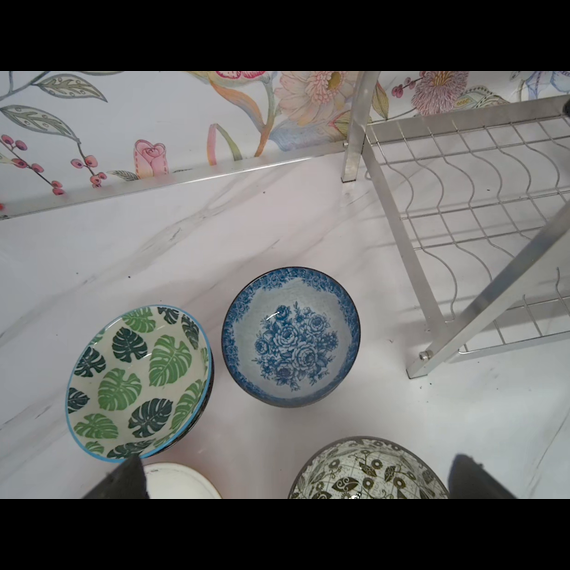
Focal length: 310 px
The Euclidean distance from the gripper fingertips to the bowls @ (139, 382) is 9.8 inches.
